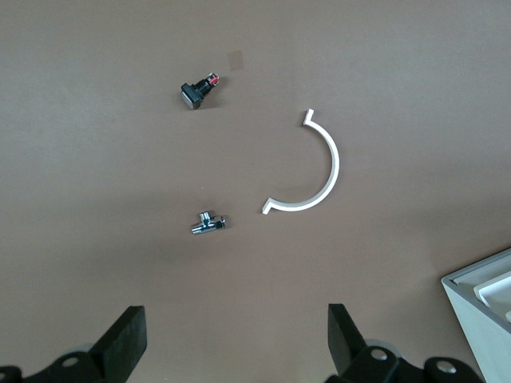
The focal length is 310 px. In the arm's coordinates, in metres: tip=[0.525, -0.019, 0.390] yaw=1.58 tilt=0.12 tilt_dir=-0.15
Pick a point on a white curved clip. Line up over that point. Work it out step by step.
White curved clip: at (313, 201)
Where the gripper would land: (256, 183)
Gap right in the picture ~ 0.099 m
Gap up in the picture ~ -0.030 m
Picture right, in the arm's axes = (cos(yaw), sin(yaw)) = (cos(1.58), sin(1.58)) = (-0.009, 1.000)
Picture up, in the arm's axes = (-sin(yaw), cos(yaw)) = (-1.000, -0.009)
Move = gap right * picture right + gap up * picture up = 0.099 * (-0.009, 1.000) + (-0.030) * (-1.000, -0.009) = (0.029, 0.099) m
Target = tip + move = (0.525, -0.019) + (0.029, 0.099) = (0.554, 0.080) m
Length of the move = sqrt(0.029**2 + 0.099**2) = 0.103 m
Lined up to begin with (within 0.02 m)? 0.103 >= 0.02, so no
